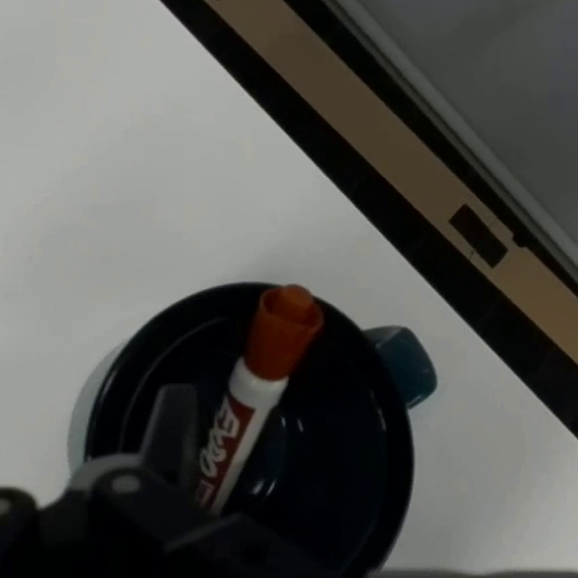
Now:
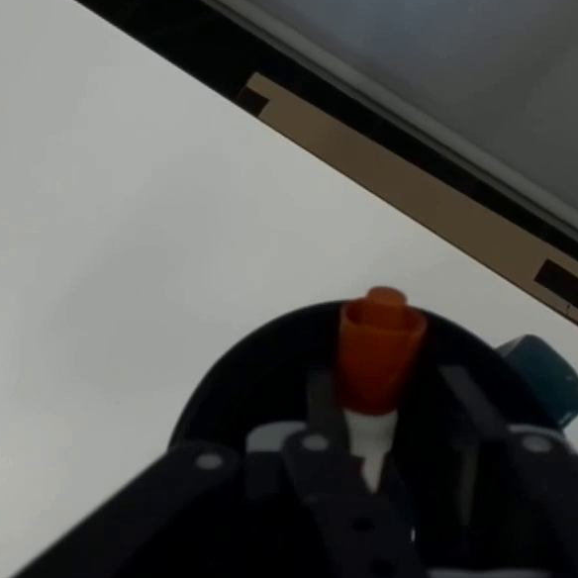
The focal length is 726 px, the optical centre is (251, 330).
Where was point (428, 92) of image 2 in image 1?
[394, 13]
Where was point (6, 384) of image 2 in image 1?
out of view
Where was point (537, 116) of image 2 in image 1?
[489, 64]
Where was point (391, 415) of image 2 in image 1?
[280, 382]
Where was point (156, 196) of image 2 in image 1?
[117, 125]
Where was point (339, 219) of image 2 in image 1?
[277, 179]
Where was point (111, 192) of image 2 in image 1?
[75, 113]
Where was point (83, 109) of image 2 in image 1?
[61, 25]
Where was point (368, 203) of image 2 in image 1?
[305, 169]
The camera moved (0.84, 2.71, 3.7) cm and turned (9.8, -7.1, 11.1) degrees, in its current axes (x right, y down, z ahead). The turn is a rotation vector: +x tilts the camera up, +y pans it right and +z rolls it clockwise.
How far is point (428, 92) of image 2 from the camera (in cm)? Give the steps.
In image 1: (394, 13)
Lens distortion: small
Without the rotation = (394, 13) rotated by (-9.8, 7.1, -11.1) degrees = (427, 116)
Parallax in y = 116 - 92 = 24 px
Pixels from centre = 116 - 330 = -214 px
Depth = (focal length * move down - pixels from centre * move ahead) / parallax = (726 * 2.71 - (-214) * 3.7) / 24 = (1967.46 - (-791.8)) / 24 = 2759.26 / 24 = 115.0 cm
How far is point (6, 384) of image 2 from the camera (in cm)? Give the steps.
In image 1: out of view, so can't triangulate
Estimated depth ~ 24.3 cm
